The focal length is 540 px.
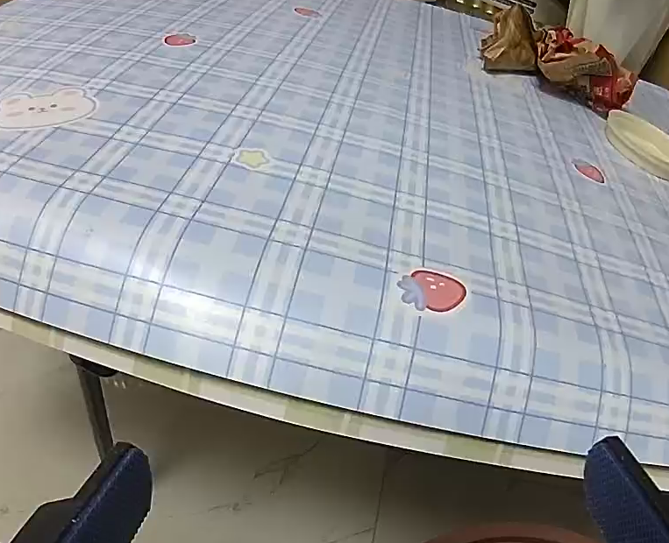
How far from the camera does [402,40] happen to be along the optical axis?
479 millimetres

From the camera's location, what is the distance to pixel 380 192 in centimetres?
27.6

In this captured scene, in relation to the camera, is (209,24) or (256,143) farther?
(209,24)

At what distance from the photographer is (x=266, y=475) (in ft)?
2.167

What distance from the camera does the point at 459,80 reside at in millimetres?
430

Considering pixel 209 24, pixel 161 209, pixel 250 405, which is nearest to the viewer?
pixel 250 405

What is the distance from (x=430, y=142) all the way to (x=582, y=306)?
14.5 cm

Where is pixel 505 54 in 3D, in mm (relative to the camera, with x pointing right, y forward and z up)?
(155, 452, 202)

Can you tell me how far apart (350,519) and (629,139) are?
1.775ft

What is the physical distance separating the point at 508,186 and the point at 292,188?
0.134m

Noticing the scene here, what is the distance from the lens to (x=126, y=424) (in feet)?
2.193

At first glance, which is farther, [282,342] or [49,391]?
[49,391]

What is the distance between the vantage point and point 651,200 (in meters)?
0.353

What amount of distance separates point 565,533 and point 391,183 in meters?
0.261

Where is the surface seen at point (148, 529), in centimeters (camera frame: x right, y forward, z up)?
(-22.8, 57.0, -30.8)

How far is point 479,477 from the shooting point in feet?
2.334

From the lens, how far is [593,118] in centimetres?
45.3

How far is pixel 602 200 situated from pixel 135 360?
30.1cm

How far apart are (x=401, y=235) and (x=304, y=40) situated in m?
0.255

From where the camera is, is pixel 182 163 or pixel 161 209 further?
pixel 182 163

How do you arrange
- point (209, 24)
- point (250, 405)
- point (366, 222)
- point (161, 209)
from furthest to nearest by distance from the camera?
point (209, 24) → point (366, 222) → point (161, 209) → point (250, 405)

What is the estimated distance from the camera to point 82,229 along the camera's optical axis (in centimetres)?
21.4

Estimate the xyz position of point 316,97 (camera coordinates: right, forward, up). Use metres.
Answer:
(-0.013, 0.345, 0.115)
